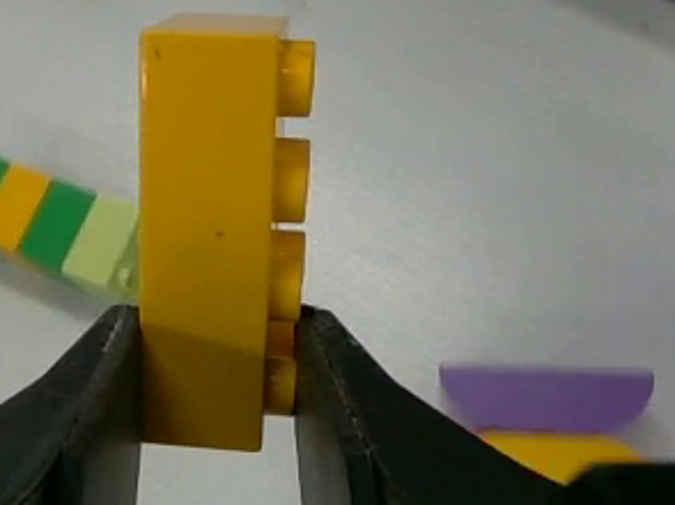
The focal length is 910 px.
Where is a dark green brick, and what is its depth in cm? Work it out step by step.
Pixel: (53, 228)
Opposite edges: (36, 264), (74, 186)
Size in pixels = √((74 − 36)² + (264 − 186)²) = 87 px
Actual size ≈ 3.2 cm
Distance from the camera = focal length × actual size / size in pixels = 910 × 3.2 / 87 = 33.5 cm
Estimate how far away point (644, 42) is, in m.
0.340
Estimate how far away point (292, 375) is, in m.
0.137
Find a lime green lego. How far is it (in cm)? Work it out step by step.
Pixel: (104, 251)
Opposite edges: (96, 289), (120, 198)
Size in pixels = √((120 − 96)² + (289 − 198)²) = 94 px
Actual size ≈ 3.4 cm
Distance from the camera = focal length × actual size / size in pixels = 910 × 3.4 / 94 = 32.9 cm
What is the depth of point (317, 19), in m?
0.374
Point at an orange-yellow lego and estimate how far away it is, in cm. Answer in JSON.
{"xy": [221, 182], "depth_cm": 12.9}
